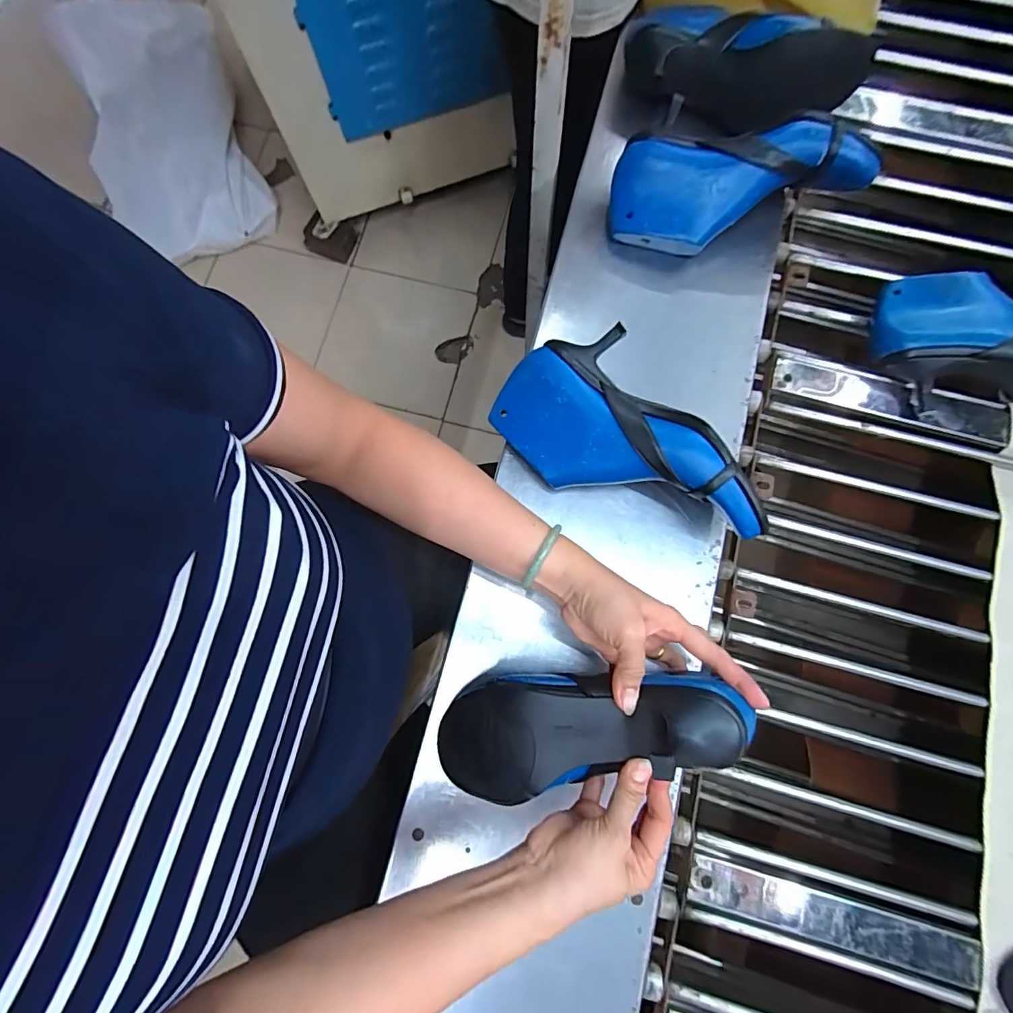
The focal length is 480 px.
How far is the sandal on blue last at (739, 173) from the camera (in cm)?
50.7
